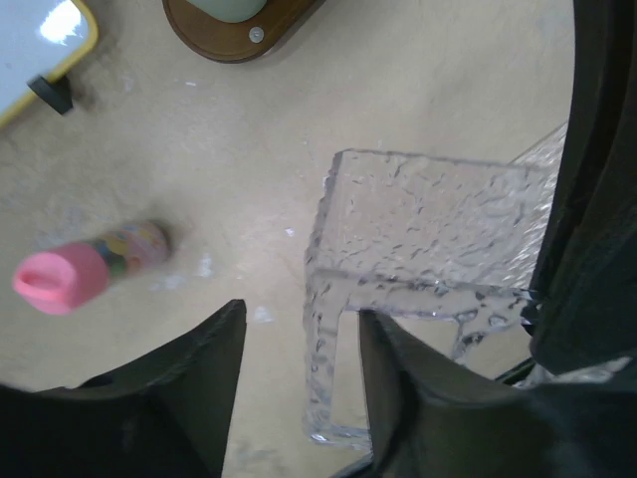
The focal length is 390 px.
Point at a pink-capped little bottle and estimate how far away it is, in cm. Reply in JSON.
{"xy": [60, 280], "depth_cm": 23.4}
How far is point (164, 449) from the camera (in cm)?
6.9
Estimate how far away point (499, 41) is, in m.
0.30
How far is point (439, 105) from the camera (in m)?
0.31
